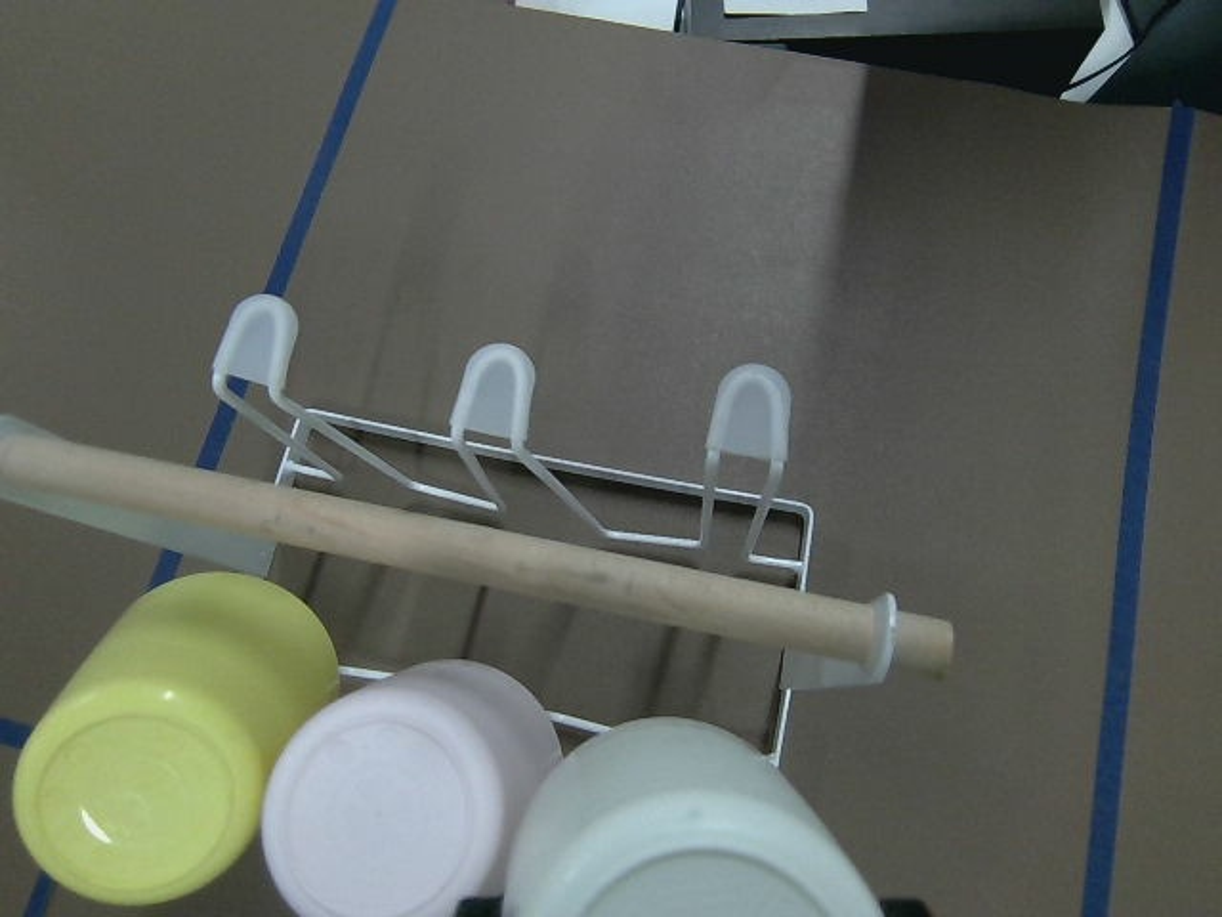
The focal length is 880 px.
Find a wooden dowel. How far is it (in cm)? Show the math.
Pixel: (774, 616)
Edges: (429, 574), (440, 518)
Apparent size = √((440 - 429)² + (574 - 518)²) = 57 px
True size ≈ 1.3 cm
Depth = focal length × true size / apparent size = 880 × 1.3 / 57 = 20.1 cm
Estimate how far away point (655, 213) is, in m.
0.424
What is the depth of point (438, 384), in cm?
40.4
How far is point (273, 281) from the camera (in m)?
0.423
